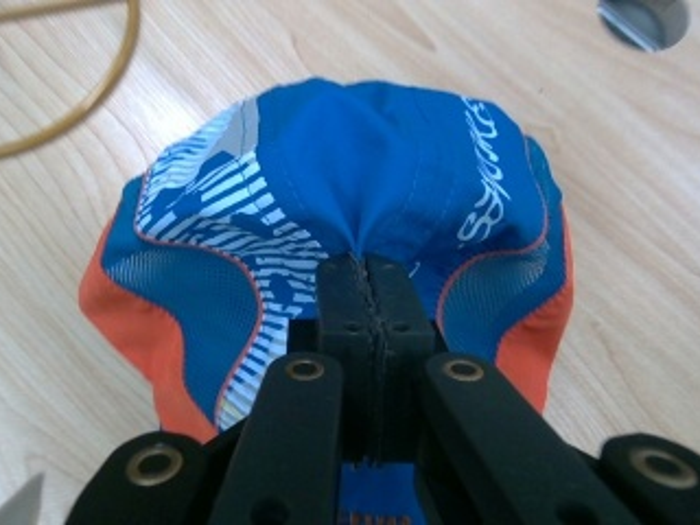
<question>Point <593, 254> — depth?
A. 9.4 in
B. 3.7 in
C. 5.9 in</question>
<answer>A. 9.4 in</answer>
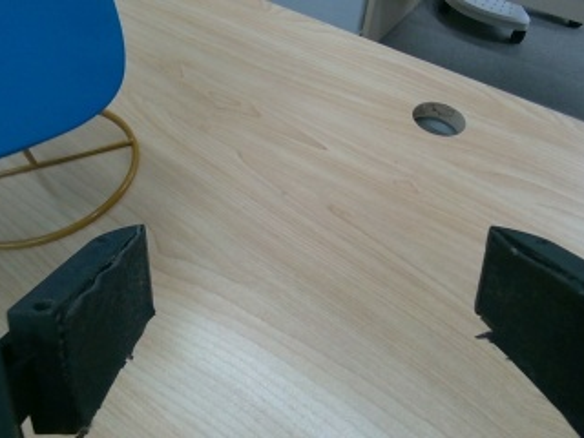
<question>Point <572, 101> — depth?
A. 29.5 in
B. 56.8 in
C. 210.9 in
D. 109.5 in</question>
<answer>B. 56.8 in</answer>
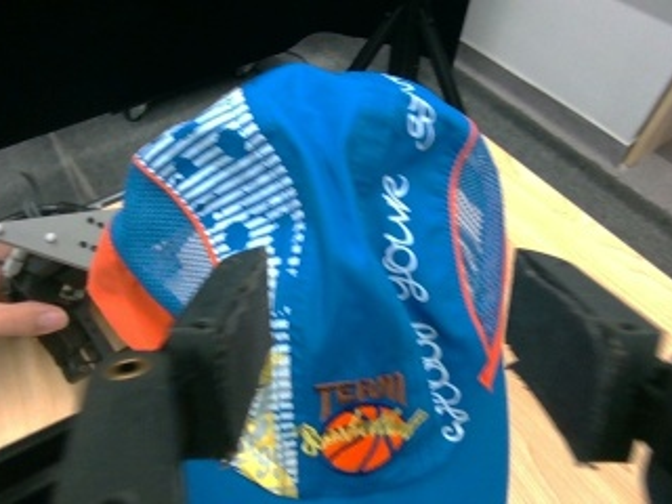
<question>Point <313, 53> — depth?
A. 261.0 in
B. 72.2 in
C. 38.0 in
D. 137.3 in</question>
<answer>B. 72.2 in</answer>
